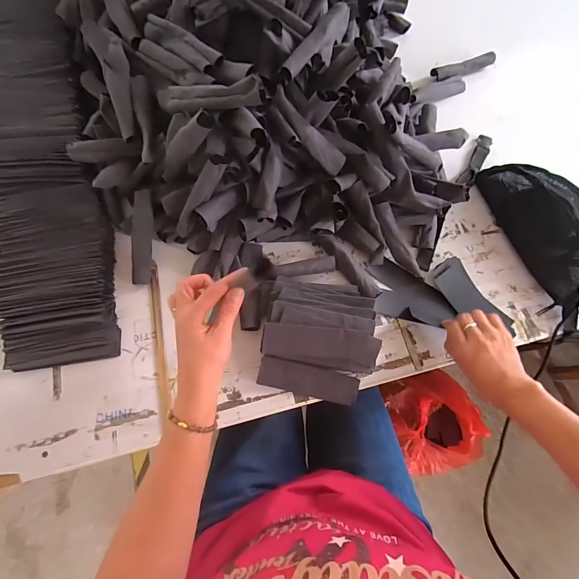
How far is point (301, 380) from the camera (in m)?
0.474
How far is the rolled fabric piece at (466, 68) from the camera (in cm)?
71.2
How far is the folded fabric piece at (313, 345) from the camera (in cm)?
46.5
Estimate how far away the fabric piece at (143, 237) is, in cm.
52.0
